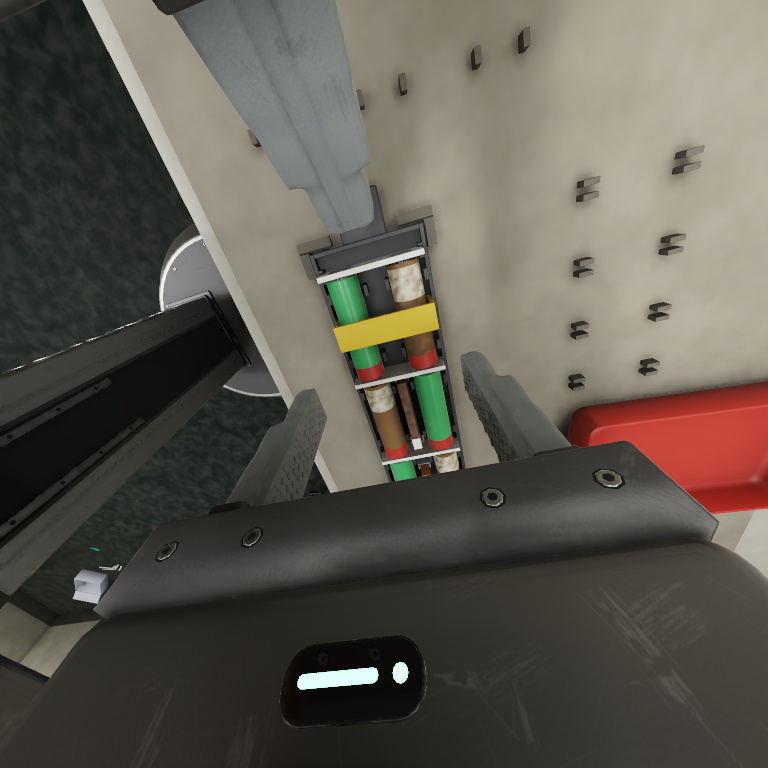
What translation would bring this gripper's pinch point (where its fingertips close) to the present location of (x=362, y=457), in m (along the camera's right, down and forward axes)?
(-0.022, 0.061, 0.098)

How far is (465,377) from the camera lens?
0.142 m

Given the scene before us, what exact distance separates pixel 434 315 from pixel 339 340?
58 mm

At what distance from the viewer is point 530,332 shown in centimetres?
19.6

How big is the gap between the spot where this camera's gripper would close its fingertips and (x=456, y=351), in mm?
74

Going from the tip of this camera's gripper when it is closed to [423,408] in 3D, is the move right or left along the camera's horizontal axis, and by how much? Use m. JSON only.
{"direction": "right", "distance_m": 0.025}

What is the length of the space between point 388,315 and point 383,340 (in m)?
0.015

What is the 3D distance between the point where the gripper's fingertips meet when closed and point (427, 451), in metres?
0.091

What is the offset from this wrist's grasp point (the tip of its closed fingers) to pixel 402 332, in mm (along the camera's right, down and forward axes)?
(8, -32, 19)

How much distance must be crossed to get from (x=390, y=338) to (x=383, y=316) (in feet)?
0.046

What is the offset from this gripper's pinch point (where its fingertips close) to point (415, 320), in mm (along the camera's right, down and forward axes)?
(15, -39, 16)

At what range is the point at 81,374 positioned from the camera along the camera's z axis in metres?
0.451

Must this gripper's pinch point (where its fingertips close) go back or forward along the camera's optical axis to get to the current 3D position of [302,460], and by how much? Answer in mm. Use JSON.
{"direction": "back", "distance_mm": 32}

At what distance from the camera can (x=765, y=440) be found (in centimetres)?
23.4

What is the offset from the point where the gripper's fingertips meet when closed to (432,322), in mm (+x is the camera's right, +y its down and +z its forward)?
(25, -38, 16)

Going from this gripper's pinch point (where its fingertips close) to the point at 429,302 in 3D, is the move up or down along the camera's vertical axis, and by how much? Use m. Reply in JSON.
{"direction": "up", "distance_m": 0.049}

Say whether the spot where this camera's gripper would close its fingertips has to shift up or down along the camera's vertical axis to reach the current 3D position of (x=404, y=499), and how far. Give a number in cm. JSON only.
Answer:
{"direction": "down", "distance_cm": 2.2}

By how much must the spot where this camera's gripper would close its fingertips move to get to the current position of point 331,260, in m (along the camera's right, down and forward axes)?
(-0.034, -0.075, 0.020)

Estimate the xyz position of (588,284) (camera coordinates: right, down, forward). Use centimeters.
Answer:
(12.7, -6.2, 18.1)

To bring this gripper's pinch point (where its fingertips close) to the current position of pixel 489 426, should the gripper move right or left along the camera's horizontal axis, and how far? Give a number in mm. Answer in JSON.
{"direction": "right", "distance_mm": 35}
